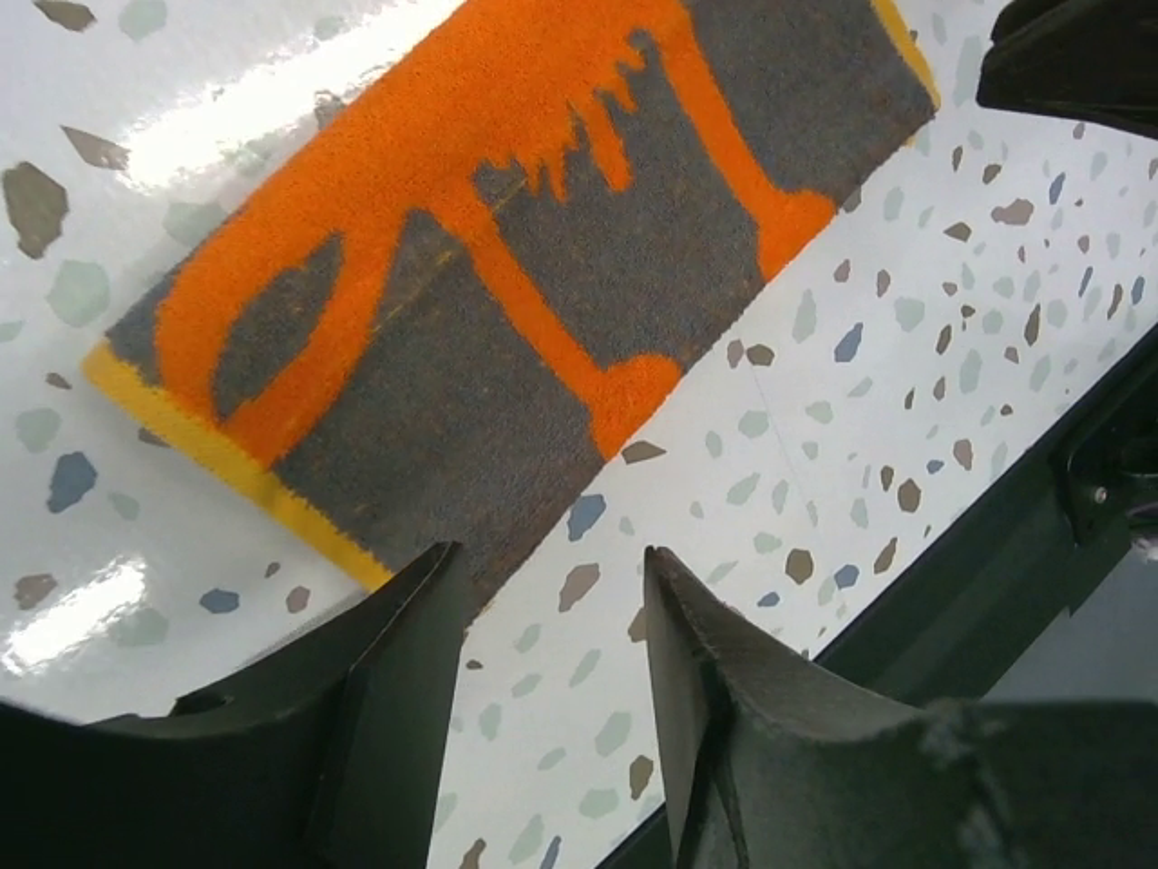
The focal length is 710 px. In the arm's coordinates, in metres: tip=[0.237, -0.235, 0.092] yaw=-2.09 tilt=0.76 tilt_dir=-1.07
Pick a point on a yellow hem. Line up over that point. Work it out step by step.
Yellow hem: pixel (114, 375)
Spot straight below the gripper: (459, 479)
Gap right in the picture ≈ -0.080 m
Gap up in the picture ≈ 0.036 m
Picture right, in the arm's axes = (cos(yaw), sin(yaw)) = (cos(-2.09), sin(-2.09)) = (-0.496, -0.868)
Picture up, in the arm's axes = (-sin(yaw), cos(yaw)) = (0.868, -0.496)
Move = gap right × picture right + gap up × picture up = -0.080 × (-0.496, -0.868) + 0.036 × (0.868, -0.496) = (0.071, 0.052) m
Target = tip + move = (0.237, -0.235) + (0.071, 0.052) = (0.308, -0.183) m
Distance to move = √(0.071² + 0.052²) = 0.088 m
Lined up before moving (within 0.02 m)? 0.088 ≥ 0.02, so no
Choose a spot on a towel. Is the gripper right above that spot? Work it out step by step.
Towel: pixel (440, 317)
Spot straight below the gripper: (459, 479)
Gap right in the picture ≈ -0.004 m
Gap up in the picture ≈ 0.047 m
Picture right, in the arm's axes = (cos(yaw), sin(yaw)) = (cos(-2.09), sin(-2.09)) = (-0.496, -0.868)
Picture up, in the arm's axes = (-sin(yaw), cos(yaw)) = (0.868, -0.496)
Move = gap right × picture right + gap up × picture up = -0.004 × (-0.496, -0.868) + 0.047 × (0.868, -0.496) = (0.043, -0.020) m
Target = tip + move = (0.237, -0.235) + (0.043, -0.020) = (0.280, -0.255) m
Distance to move = √(0.043² + (-0.020)²) = 0.047 m
Lined up (within 0.02 m)? 0.047 ≥ 0.02, so no
